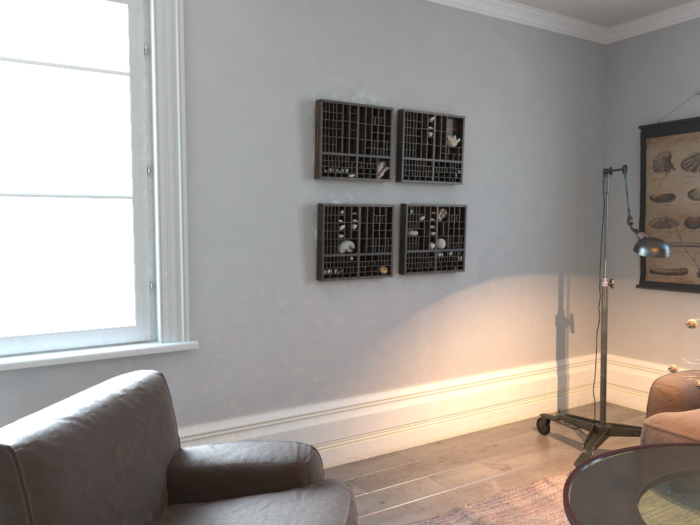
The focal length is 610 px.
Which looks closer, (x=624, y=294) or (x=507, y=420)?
(x=507, y=420)

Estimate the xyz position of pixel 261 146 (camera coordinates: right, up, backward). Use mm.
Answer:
(-449, 568, -3078)

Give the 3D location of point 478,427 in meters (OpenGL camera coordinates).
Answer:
(0.82, -1.09, -3.90)

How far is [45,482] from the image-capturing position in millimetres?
1517

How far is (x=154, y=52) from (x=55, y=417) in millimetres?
1765

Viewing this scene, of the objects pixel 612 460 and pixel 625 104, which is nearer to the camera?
pixel 612 460

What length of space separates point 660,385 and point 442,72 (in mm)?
2120

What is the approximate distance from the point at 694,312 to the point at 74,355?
372cm

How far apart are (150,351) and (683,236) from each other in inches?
134

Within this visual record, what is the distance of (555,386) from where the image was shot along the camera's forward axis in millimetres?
4277

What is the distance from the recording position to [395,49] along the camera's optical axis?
3.49 metres

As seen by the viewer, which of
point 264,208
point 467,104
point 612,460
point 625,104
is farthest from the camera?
point 625,104

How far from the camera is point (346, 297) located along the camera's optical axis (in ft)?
11.1

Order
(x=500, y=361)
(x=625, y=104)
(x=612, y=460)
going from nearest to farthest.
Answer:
(x=612, y=460), (x=500, y=361), (x=625, y=104)

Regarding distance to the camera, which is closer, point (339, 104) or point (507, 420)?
point (339, 104)

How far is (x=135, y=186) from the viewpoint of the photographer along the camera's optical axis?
9.18ft

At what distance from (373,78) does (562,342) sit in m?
2.34

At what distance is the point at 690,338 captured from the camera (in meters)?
4.02

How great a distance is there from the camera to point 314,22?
126 inches

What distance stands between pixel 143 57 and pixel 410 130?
1481mm

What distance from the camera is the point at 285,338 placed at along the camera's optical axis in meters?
3.19

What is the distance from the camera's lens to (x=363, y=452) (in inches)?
135

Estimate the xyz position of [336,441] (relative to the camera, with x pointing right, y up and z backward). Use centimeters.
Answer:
(-7, -101, -334)
